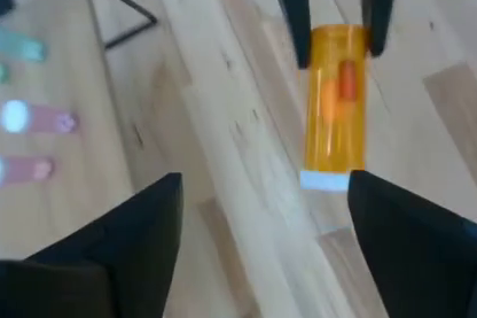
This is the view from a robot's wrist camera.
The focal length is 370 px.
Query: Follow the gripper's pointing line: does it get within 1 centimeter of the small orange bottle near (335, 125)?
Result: no
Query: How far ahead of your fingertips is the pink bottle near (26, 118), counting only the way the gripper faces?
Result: about 18.9 centimeters
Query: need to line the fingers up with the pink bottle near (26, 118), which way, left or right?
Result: left
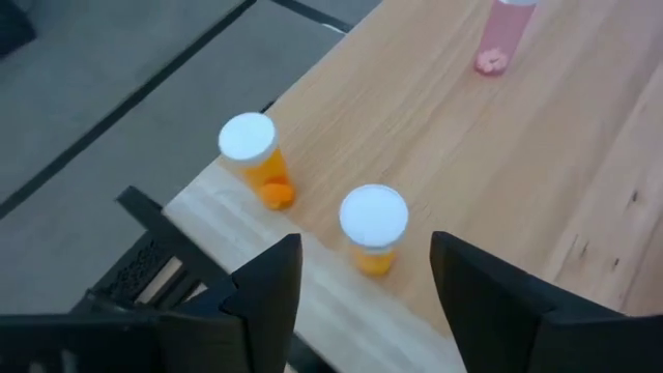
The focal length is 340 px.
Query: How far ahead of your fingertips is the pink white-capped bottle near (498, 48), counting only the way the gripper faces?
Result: about 14.6 centimeters
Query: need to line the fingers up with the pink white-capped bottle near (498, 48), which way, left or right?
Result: right
